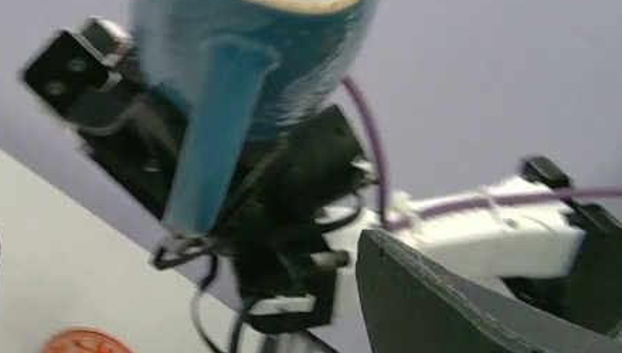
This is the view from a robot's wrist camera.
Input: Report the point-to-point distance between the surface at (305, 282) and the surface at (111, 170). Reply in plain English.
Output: Roughly 15.2 centimeters in a straight line.
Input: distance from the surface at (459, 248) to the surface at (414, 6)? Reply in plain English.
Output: Somewhere around 43.3 centimeters.
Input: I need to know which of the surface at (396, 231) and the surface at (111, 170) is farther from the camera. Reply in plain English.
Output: The farther one is the surface at (396, 231).
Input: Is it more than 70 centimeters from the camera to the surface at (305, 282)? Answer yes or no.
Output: no
